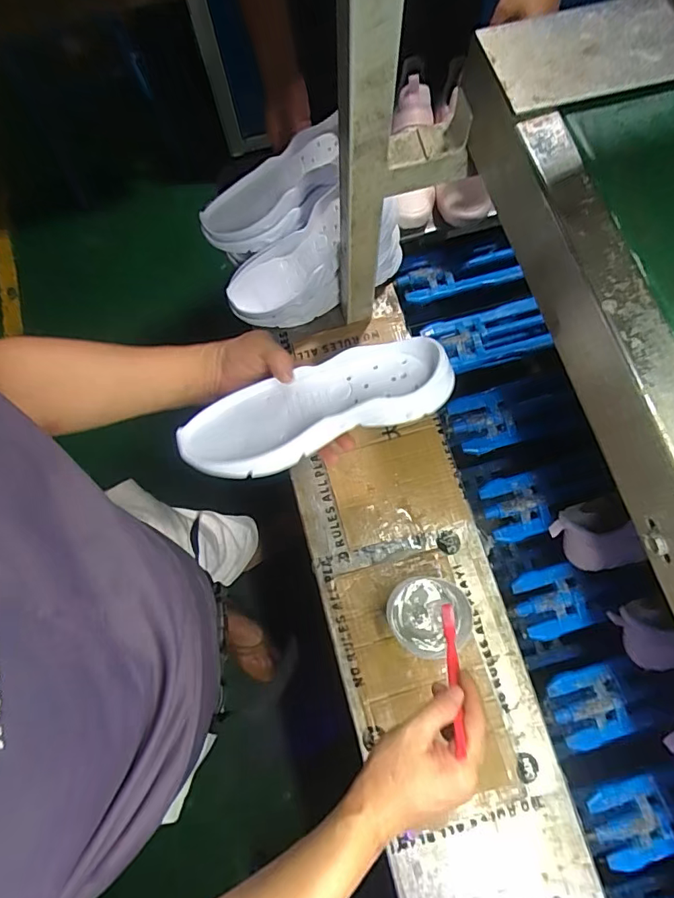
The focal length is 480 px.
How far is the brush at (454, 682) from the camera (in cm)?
45.4
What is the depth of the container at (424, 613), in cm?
62.1
